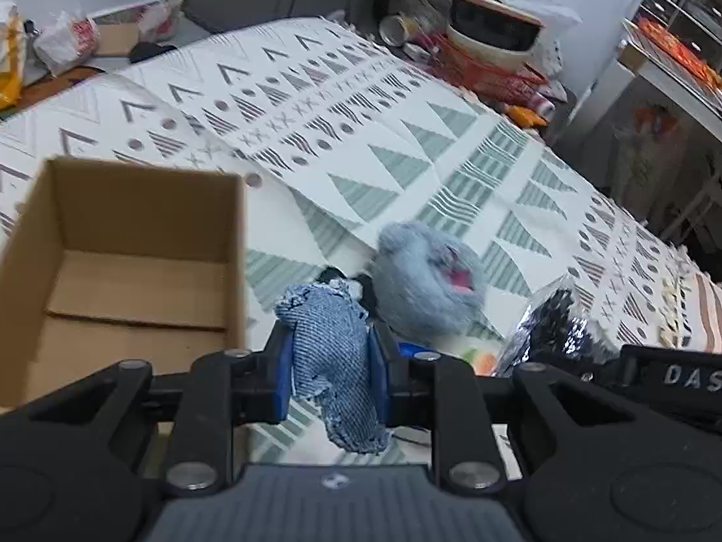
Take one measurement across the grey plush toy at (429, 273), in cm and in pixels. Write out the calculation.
Physical span ≈ 8.5 cm
Edges: (403, 336), (446, 233)
Apparent span = √((446 - 403)² + (336 - 233)²) = 112 px
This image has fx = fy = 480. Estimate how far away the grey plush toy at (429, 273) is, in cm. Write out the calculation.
Depth = focal length · physical span / apparent span = 480 · 8.5 / 112 = 36.4 cm
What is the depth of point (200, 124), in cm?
47.9
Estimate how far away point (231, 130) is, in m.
0.522
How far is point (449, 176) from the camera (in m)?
0.556
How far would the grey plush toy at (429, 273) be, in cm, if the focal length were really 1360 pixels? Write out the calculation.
Depth = focal length · physical span / apparent span = 1360 · 8.5 / 112 = 103.2 cm
